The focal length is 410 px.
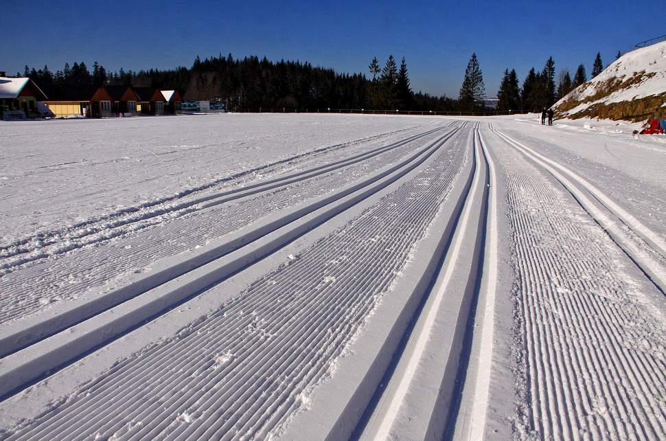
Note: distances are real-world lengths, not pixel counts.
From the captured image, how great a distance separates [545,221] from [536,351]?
3365 mm

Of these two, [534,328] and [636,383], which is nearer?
[636,383]

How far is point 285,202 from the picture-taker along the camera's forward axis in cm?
595

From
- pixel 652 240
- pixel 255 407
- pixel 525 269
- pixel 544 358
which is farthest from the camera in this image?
pixel 652 240

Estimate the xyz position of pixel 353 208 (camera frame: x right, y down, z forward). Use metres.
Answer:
(0.29, -0.17, 5.86)

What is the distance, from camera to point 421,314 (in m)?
3.02

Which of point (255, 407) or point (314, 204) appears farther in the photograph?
point (314, 204)

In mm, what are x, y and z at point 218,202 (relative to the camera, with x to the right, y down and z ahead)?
(-1660, -264, 5902)

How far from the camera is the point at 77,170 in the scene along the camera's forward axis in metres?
8.49

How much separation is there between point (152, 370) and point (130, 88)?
63778 mm

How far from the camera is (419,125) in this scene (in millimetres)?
33094

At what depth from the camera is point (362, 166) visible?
9.54 meters

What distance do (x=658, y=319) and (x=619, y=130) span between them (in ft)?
86.9

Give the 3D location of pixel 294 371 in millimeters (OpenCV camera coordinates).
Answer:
(-222, 881, 2365)

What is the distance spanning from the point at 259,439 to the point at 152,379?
2.55ft

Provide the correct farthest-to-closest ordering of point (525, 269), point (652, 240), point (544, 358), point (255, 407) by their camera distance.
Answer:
point (652, 240), point (525, 269), point (544, 358), point (255, 407)

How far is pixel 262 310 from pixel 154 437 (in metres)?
1.21

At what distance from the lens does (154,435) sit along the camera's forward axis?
1.92 metres

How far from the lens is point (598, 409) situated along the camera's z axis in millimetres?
2139

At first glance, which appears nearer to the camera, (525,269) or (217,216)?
(525,269)

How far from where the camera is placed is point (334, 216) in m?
5.47

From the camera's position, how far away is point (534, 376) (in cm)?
239

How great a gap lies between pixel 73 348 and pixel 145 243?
1.81 metres
